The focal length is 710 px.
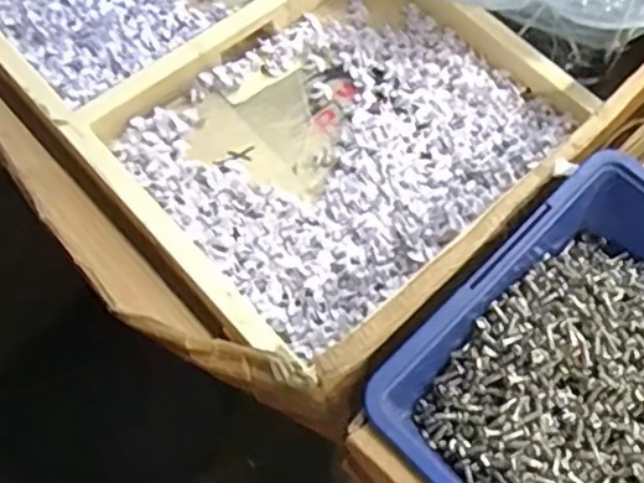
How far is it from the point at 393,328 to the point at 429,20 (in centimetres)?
18.9

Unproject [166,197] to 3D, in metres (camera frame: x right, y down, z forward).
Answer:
(-0.067, -0.020, 0.318)

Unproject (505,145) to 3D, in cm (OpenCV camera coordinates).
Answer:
(8.6, -4.5, 31.9)

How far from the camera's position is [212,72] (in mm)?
347

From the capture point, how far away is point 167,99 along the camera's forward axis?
1.121ft

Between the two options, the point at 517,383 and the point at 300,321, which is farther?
the point at 300,321

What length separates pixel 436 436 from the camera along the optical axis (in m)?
0.250

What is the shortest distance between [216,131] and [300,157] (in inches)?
1.66

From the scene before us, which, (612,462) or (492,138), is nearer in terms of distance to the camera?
(612,462)

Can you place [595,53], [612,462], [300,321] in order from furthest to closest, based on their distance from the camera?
1. [595,53]
2. [300,321]
3. [612,462]

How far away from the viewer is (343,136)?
0.334m

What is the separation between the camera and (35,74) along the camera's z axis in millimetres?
337

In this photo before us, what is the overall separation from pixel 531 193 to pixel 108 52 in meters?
0.215

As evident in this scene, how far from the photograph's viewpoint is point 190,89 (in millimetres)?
346

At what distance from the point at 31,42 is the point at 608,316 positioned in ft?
0.955

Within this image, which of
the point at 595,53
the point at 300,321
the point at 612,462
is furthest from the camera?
the point at 595,53

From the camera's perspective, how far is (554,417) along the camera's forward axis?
0.786ft

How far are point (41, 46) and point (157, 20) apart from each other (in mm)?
56

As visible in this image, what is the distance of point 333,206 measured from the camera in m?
0.313

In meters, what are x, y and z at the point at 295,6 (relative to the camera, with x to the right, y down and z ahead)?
(-0.013, -0.120, 0.358)

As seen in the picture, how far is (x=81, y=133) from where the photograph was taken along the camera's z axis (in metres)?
0.317

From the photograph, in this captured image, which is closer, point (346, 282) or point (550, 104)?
point (346, 282)

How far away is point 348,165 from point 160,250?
0.297 feet
